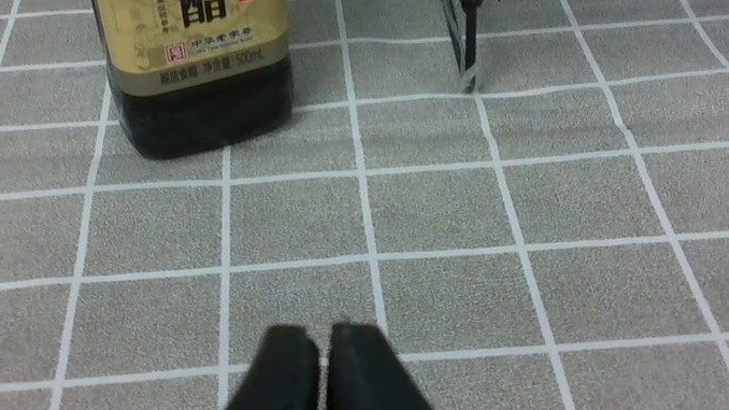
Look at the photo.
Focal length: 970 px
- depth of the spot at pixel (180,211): 0.329 m
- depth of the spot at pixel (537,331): 0.293 m
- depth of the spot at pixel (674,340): 0.292 m
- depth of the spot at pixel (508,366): 0.285 m
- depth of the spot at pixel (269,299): 0.302 m
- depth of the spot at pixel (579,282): 0.307 m
